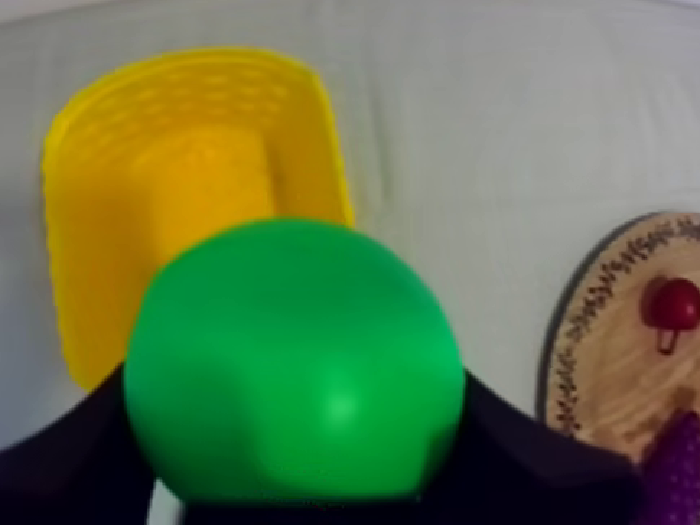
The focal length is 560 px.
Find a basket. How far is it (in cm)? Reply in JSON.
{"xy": [103, 271], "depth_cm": 38.8}
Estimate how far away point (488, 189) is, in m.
0.45
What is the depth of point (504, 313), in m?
0.44
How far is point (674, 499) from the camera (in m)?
0.36
